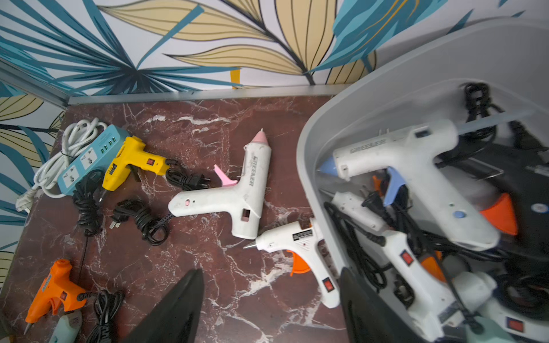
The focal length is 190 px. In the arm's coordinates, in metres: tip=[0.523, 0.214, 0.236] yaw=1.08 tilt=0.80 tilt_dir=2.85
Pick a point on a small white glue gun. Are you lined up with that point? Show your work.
Small white glue gun: pixel (296, 240)
Going straight down, the gripper lands at: (297, 251)
Gap right in the image: about -0.001 m
Gap up in the image: about 0.014 m
Image right, in the arm's axes = (cos(yaw), sin(yaw)) = (cos(1.08), sin(1.08)) = (0.471, 0.882)
Image up, in the arm's axes = (-sin(yaw), cos(yaw)) = (-0.882, 0.471)
Move = gap right * image right + gap up * image up = -0.001 * (0.471, 0.882) + 0.014 * (-0.882, 0.471) = (-0.013, 0.006) m
Target = tip + move = (0.523, 0.214) + (-0.013, 0.006) = (0.510, 0.220) m
Distance to move = sqrt((-0.013)^2 + 0.006^2) = 0.014 m
Lined up (within 0.02 m)? 0.014 < 0.02, so yes
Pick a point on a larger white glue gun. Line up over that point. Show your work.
Larger white glue gun: pixel (235, 193)
Going straight down, the gripper lands at: (297, 251)
Gap right in the image: about -0.091 m
Gap up in the image: about 0.077 m
Image right, in the arm's axes = (cos(yaw), sin(yaw)) = (cos(1.08), sin(1.08)) = (0.471, 0.882)
Image up, in the arm's axes = (-sin(yaw), cos(yaw)) = (-0.882, 0.471)
Move = gap right * image right + gap up * image up = -0.091 * (0.471, 0.882) + 0.077 * (-0.882, 0.471) = (-0.111, -0.044) m
Target = tip + move = (0.523, 0.214) + (-0.111, -0.044) = (0.412, 0.170) m
Distance to move = sqrt((-0.111)^2 + (-0.044)^2) = 0.119 m
Lined up before the move (within 0.02 m)? 0.119 >= 0.02, so no
